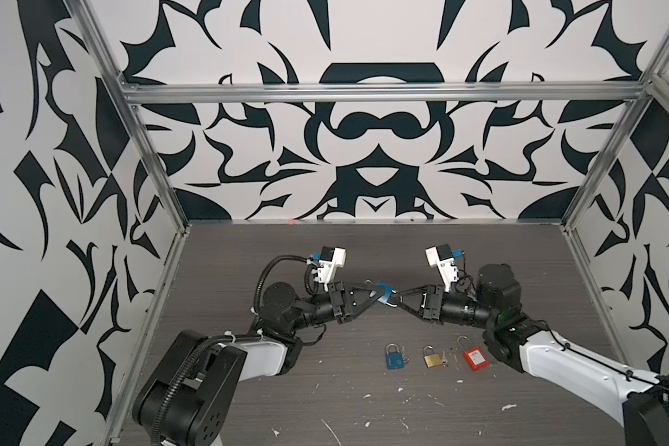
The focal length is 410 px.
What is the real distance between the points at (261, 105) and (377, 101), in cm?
28.2
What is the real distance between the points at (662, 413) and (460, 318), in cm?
32.1
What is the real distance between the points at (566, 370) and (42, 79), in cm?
98.9
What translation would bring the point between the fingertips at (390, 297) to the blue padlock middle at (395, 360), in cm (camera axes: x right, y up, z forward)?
2.5, -15.8, 16.9
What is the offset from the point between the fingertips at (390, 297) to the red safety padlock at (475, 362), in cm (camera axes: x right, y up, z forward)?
20.5, -16.1, 15.4
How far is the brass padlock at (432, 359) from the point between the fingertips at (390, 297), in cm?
26.7
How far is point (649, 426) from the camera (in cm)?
43.7
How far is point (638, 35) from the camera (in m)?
0.879
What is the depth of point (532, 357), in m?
0.611
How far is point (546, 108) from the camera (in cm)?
101.1
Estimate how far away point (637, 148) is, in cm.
100.9
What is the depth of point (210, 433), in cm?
50.2
